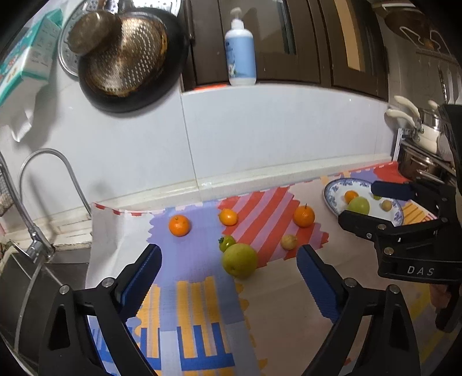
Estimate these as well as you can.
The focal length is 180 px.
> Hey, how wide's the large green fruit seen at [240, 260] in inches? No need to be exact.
Looks like 2 inches.
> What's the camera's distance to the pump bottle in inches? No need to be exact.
About 10 inches from the camera.
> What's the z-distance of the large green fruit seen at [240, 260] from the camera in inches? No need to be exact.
I'd estimate 8 inches.
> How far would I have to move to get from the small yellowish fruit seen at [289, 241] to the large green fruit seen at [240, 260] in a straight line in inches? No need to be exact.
About 4 inches.
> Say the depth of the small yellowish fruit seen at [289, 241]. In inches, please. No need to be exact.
Around 10 inches.
